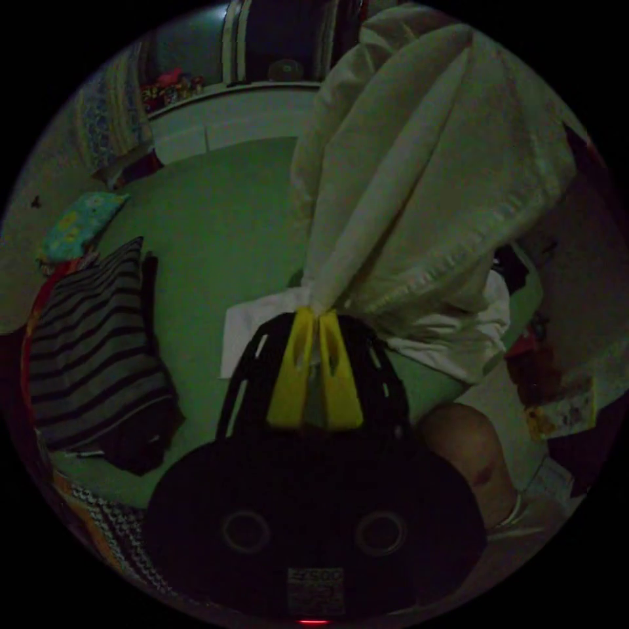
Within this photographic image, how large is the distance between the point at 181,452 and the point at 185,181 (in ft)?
4.675

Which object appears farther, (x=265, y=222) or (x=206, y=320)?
(x=265, y=222)

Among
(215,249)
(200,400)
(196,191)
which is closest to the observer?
(200,400)

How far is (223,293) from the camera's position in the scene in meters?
0.468

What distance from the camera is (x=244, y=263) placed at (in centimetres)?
51.3

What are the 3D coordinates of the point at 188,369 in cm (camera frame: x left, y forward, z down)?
(32.5, 38.3, 11.8)

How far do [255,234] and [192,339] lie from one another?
1.283 ft

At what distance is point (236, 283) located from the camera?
0.485 metres

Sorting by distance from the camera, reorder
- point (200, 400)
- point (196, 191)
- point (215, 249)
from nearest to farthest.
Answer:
1. point (200, 400)
2. point (215, 249)
3. point (196, 191)

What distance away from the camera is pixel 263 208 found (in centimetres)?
63.2

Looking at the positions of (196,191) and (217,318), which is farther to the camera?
(196,191)

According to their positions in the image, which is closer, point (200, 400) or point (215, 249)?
point (200, 400)

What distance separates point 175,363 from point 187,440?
19.7 cm

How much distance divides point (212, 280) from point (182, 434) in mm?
423

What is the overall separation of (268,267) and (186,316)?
273 millimetres

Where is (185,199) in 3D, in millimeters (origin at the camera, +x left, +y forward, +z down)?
(681, 671, -624)

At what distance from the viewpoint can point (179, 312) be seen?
17.06 inches

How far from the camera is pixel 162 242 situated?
1.737 feet

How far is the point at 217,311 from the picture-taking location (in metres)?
0.446

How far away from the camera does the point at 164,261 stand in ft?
1.618

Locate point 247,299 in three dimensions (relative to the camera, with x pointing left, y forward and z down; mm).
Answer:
(190, 468, -60)

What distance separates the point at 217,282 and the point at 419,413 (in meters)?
0.635

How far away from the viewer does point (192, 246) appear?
52.3 cm
